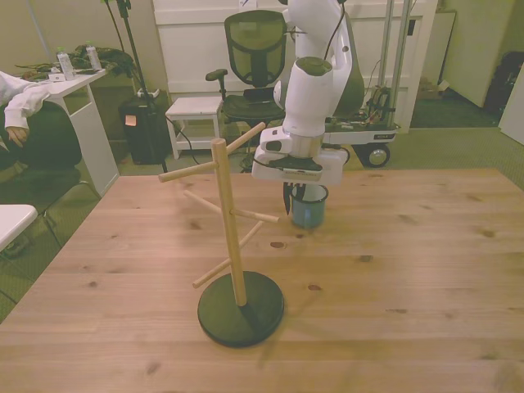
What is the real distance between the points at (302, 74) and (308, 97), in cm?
4.1
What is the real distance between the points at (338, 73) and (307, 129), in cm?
15.3
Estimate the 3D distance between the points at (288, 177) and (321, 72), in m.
0.231
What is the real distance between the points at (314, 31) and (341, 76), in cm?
17.2
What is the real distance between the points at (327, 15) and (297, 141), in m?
0.308
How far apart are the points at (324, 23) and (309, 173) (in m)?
0.342
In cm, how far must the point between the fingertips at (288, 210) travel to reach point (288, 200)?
3.9
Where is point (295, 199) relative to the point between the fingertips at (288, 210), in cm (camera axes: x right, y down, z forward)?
1.3, -2.6, -3.3
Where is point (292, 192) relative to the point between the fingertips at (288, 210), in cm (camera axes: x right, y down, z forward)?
0.6, -4.2, -4.3
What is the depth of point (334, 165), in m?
0.691
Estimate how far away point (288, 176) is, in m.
0.710
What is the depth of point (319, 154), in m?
0.679
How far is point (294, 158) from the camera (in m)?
0.671
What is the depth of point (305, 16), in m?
0.729
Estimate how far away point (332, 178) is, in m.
0.709
